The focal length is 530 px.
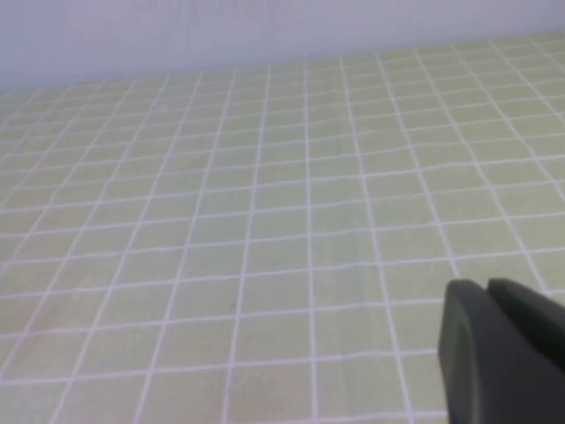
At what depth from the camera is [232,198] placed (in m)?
0.47

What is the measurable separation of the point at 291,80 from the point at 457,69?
20.0 cm

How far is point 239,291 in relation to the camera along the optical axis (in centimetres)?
37.2

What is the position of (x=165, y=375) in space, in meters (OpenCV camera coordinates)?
(-0.069, 0.091, 0.321)

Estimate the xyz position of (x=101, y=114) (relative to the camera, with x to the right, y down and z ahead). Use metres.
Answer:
(-0.224, -0.137, 0.676)

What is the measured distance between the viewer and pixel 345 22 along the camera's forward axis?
0.67 metres

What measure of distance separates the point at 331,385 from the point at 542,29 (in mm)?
605

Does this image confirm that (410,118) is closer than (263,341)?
No

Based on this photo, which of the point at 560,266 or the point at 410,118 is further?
the point at 410,118

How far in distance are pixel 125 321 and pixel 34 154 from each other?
1.080ft

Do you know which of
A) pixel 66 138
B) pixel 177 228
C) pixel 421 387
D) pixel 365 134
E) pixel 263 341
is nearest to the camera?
pixel 421 387

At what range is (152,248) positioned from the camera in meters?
0.43

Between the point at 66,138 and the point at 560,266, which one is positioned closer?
the point at 560,266

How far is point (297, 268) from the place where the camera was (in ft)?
1.26

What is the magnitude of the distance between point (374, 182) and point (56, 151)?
0.36 metres

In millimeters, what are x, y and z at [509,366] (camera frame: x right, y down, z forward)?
(29, 18, 69)

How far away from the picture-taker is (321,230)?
1.368 ft

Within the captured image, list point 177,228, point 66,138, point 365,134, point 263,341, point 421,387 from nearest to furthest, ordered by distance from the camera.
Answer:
point 421,387 < point 263,341 < point 177,228 < point 365,134 < point 66,138

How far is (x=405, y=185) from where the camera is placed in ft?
1.48

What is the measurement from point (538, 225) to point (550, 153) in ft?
0.35

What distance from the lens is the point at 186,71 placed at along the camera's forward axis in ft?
2.39

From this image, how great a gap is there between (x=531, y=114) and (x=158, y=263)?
1.237 ft

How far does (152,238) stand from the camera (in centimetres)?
43.9
